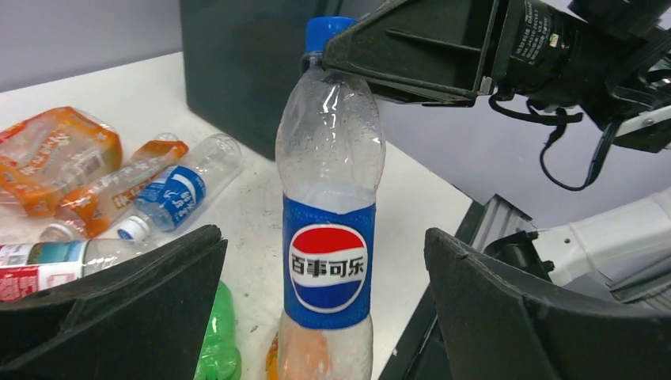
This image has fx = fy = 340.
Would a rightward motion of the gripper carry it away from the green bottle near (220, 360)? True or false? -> True.
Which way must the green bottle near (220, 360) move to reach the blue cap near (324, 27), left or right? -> right
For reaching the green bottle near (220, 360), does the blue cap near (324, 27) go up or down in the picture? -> down
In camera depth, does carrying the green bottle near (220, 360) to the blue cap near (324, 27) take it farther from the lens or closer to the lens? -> closer
